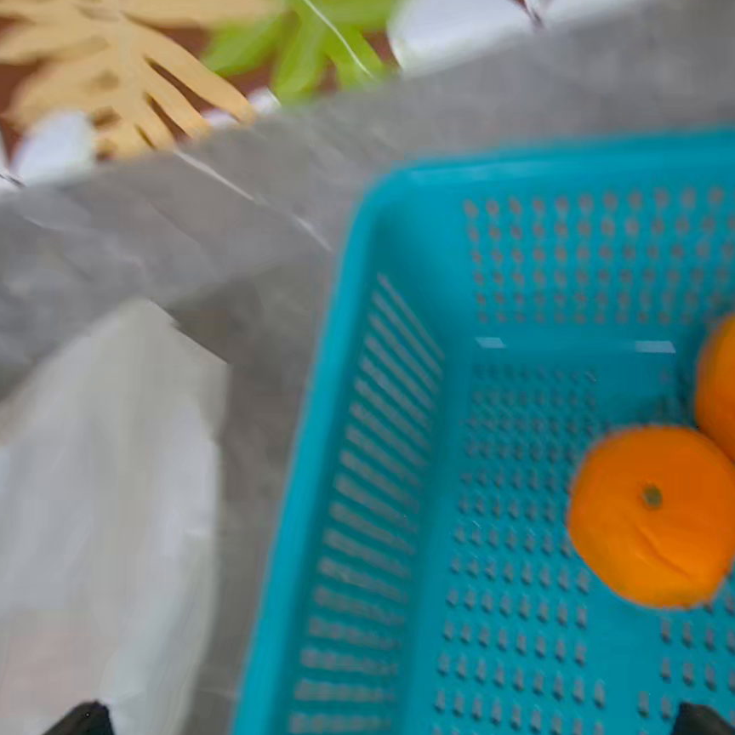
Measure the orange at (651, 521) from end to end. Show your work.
Actual size ≈ 7.2 cm
Endpoints: (612, 589), (703, 435)
Size in the image = sqrt((703 - 612)^2 + (589 - 435)^2) = 179 px
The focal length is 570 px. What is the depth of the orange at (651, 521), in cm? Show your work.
Distance from the camera = focal length * actual size / size in the image = 570 * 7.2 / 179 = 22.9 cm
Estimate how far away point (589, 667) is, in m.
0.26
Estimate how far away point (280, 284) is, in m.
0.41
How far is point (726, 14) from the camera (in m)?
0.40
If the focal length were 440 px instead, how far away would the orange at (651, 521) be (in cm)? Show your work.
Distance from the camera = focal length * actual size / size in the image = 440 * 7.2 / 179 = 17.7 cm
